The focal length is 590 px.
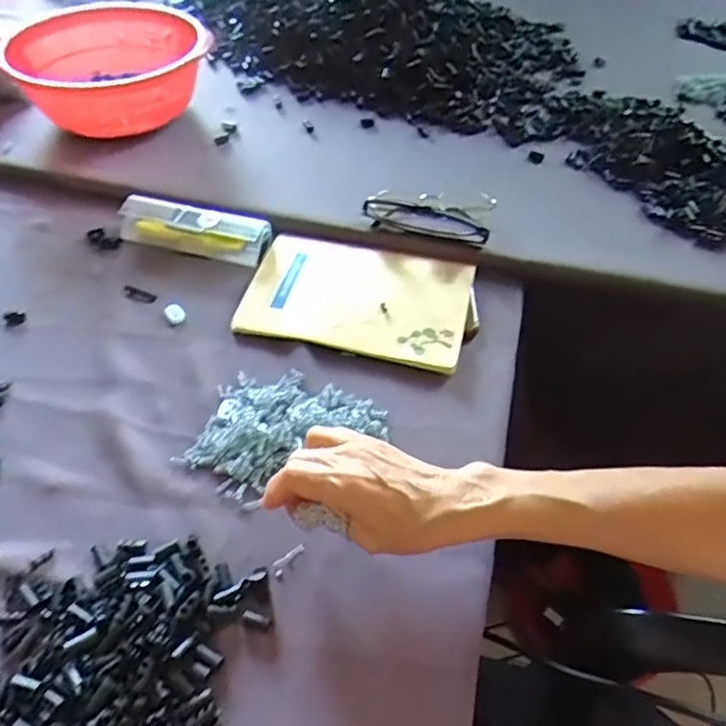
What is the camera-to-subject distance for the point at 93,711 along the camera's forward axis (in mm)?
336

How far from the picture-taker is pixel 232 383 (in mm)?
505

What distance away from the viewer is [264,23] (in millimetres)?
881

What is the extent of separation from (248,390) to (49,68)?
0.588 metres

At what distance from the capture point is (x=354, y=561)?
40.7 centimetres

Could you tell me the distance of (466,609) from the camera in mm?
389

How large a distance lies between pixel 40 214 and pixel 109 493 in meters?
0.374

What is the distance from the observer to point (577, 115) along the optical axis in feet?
2.510

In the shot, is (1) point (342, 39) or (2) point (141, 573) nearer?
(2) point (141, 573)

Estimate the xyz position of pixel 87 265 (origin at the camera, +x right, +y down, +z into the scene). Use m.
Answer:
(-0.284, -0.101, 0.607)

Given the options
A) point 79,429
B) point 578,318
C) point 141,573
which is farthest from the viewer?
point 578,318

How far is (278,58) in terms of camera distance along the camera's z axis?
2.795 feet

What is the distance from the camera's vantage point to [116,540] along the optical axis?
1.359ft

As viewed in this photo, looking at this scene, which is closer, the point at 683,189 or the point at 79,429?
the point at 79,429

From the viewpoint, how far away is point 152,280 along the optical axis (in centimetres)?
58.7

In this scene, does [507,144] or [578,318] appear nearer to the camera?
[578,318]

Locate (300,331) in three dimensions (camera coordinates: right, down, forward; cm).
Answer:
(-5.7, -2.9, 53.3)

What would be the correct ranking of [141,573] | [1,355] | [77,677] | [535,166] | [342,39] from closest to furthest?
[77,677]
[141,573]
[1,355]
[535,166]
[342,39]

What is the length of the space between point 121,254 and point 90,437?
0.753ft

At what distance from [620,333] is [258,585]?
0.435 metres

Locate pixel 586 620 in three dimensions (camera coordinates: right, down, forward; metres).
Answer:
(0.314, 0.361, 0.826)

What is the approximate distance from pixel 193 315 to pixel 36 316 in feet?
0.483

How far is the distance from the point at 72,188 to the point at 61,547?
0.436 m
